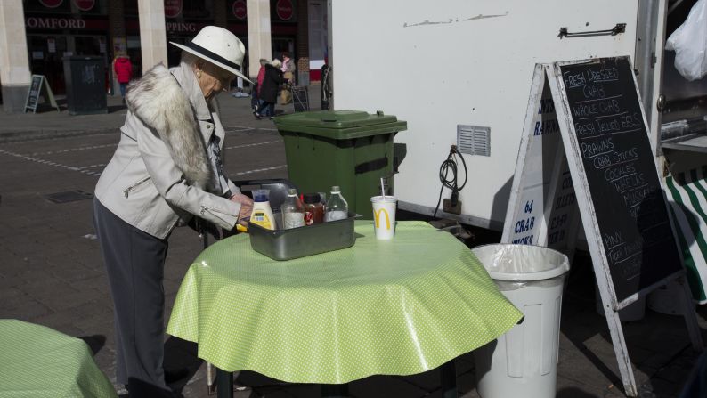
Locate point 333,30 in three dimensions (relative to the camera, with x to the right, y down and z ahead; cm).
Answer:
(-18, -149, 646)

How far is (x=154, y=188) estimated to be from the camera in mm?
3357

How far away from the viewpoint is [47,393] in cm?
181

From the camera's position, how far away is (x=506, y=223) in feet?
13.9

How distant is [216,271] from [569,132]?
2093mm

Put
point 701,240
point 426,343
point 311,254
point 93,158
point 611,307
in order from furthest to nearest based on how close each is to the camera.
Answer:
point 93,158
point 701,240
point 611,307
point 311,254
point 426,343

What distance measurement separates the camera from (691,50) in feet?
15.6

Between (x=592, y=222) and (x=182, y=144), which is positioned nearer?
(x=182, y=144)

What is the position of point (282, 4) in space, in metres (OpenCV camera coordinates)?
(-3.06, -8.38, 31.42)

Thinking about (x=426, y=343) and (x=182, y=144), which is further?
(x=182, y=144)

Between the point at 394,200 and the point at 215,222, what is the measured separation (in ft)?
2.63

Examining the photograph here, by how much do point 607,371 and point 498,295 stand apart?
1.68m

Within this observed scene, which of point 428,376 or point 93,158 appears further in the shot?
point 93,158

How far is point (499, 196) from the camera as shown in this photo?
17.4 feet

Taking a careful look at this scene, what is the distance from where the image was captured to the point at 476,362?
12.2ft

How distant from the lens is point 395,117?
19.3 ft

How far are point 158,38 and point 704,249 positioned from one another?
2215 centimetres

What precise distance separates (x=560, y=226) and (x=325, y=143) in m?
2.05

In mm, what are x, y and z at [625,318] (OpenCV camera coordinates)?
(1808, 793, 4836)

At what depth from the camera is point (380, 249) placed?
307cm

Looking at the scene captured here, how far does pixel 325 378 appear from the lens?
2.41 meters

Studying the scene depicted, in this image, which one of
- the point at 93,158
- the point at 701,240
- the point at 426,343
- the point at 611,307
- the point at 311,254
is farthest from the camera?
the point at 93,158

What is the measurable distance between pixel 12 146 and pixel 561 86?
1323 centimetres
